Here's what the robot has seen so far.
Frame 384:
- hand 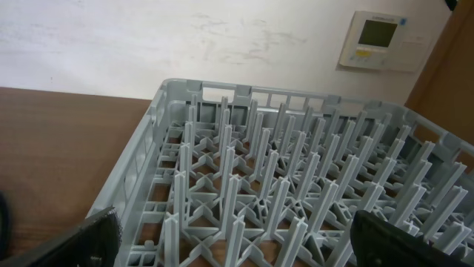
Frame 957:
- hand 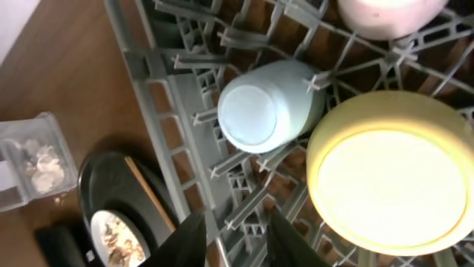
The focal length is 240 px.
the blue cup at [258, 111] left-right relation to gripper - Right.
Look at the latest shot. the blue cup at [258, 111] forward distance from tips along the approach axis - 8.6 centimeters.
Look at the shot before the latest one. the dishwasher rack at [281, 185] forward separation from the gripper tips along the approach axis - 14.1 centimeters.
